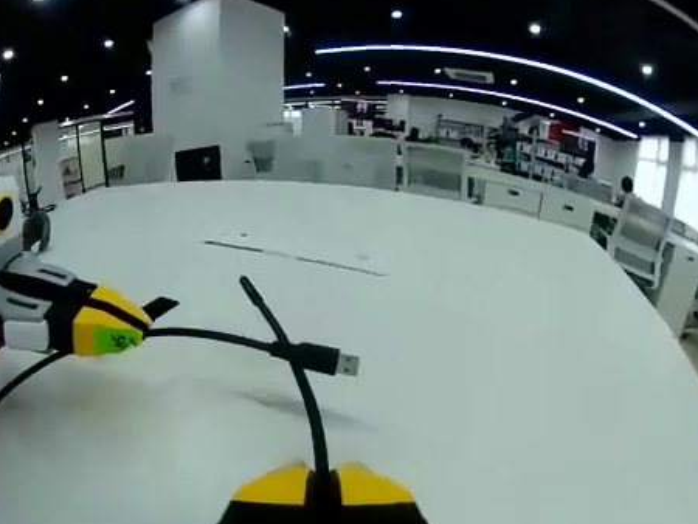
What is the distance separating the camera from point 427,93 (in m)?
5.29

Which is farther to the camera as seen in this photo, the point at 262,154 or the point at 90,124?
the point at 90,124

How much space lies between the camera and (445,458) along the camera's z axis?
15.2cm

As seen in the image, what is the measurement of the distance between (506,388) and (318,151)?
1028 mm

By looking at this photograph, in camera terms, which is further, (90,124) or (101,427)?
(90,124)

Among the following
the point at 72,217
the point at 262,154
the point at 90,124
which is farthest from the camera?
the point at 90,124

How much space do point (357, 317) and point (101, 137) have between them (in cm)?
644.0

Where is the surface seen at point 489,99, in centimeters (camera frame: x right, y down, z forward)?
(259.2, -304.2, 509.5)

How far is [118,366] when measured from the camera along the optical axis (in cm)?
19.9

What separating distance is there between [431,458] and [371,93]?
6091mm

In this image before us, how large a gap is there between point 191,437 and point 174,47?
344.6 cm

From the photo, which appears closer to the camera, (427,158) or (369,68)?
(427,158)

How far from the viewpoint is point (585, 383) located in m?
0.21

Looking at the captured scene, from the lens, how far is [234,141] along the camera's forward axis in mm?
2718

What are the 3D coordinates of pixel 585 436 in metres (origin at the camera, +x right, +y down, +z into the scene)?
(0.168, 0.110, 0.158)

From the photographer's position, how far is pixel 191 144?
2640mm

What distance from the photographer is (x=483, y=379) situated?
8.54 inches

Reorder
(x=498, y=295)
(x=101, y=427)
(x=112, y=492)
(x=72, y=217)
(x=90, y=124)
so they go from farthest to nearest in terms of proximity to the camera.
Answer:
(x=90, y=124), (x=72, y=217), (x=498, y=295), (x=101, y=427), (x=112, y=492)

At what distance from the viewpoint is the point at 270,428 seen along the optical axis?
0.547 feet

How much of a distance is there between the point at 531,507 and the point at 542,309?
0.25 metres

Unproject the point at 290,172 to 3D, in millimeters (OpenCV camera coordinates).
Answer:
(-201, -323, 1128)

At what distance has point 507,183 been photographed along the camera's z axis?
6.365ft

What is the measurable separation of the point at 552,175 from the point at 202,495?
558.5 cm
